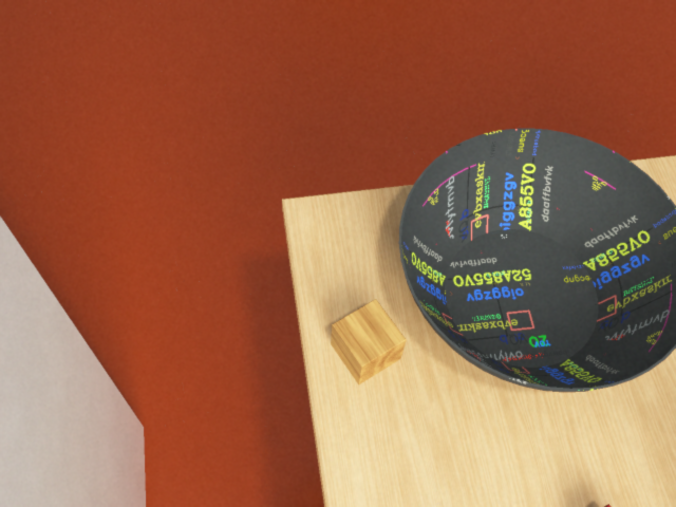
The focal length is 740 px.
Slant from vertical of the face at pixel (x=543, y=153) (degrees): 23
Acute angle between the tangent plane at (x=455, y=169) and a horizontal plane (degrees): 66
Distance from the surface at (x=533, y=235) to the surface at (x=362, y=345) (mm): 191
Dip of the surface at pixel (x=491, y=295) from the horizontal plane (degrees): 0
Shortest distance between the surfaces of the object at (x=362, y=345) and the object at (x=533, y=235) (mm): 21
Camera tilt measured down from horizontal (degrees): 61
